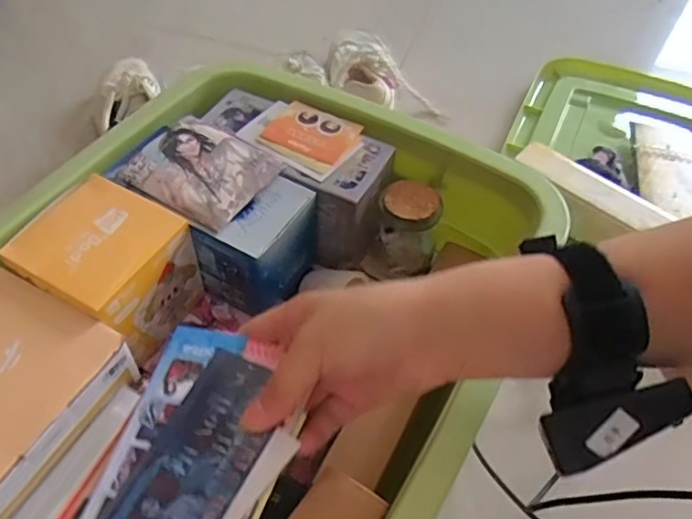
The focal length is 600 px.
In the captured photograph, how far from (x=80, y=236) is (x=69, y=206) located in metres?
0.03

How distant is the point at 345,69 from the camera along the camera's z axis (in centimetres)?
84.0

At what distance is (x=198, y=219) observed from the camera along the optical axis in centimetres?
41.3

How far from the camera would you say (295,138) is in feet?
1.56

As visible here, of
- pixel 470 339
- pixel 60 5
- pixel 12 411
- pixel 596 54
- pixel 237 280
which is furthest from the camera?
pixel 596 54

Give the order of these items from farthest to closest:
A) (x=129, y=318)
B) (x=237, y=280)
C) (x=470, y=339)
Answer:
(x=237, y=280)
(x=129, y=318)
(x=470, y=339)

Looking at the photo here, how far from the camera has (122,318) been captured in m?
0.38

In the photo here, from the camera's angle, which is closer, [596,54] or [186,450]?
[186,450]

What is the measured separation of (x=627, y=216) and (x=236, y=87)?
18.69 inches

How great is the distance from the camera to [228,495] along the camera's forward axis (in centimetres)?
29.2

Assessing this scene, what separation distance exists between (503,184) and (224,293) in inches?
9.07

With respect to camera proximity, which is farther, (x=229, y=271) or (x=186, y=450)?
(x=229, y=271)

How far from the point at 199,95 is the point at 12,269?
0.700ft

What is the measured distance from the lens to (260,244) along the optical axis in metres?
0.40

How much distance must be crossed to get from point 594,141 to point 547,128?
7.3cm

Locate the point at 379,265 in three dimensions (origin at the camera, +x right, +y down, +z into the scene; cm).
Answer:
(2.8, 0.5, 50.8)

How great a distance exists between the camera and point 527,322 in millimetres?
289

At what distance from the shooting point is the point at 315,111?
49.3 centimetres

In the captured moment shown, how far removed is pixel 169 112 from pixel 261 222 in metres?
0.16

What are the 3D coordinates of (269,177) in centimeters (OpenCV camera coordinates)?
(-5.8, -6.1, 44.3)

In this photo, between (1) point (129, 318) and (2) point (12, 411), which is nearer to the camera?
(2) point (12, 411)

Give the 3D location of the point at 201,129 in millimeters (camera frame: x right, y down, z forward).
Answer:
(-114, -103, 467)

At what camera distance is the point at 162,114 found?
0.50 m
